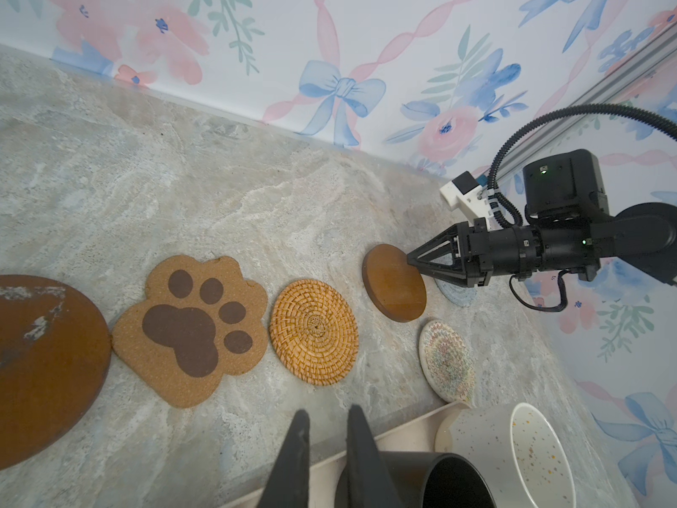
how far from the brown paw-shaped coaster near (191, 335) are the gripper tips right now
Answer in cm. Tell me briefly.
About 18.0 centimeters straight-line.
How big is the gap between the gripper tips and the brown disc near (15, 334), in cm? Tell me briefly.
21.3 centimeters away.
Checking: how far is the cream woven round coaster near (444, 352) from my camera right now, in cm? Tell me briefly.
39.2 centimeters.
Identify whether the cream woven round coaster near (444, 352) is left or right of the gripper in the image. Tell me briefly.
From what I can see, right.
How far left/right must the TCP travel to sit in line with the tan rattan round coaster near (315, 332), in cm? Tell me briefly.
It's 0.7 centimeters left.
From the fingertips, how far forward (along the gripper axis) is the tan rattan round coaster near (315, 332), in cm? Tell me briefly.
Approximately 17.5 centimeters.
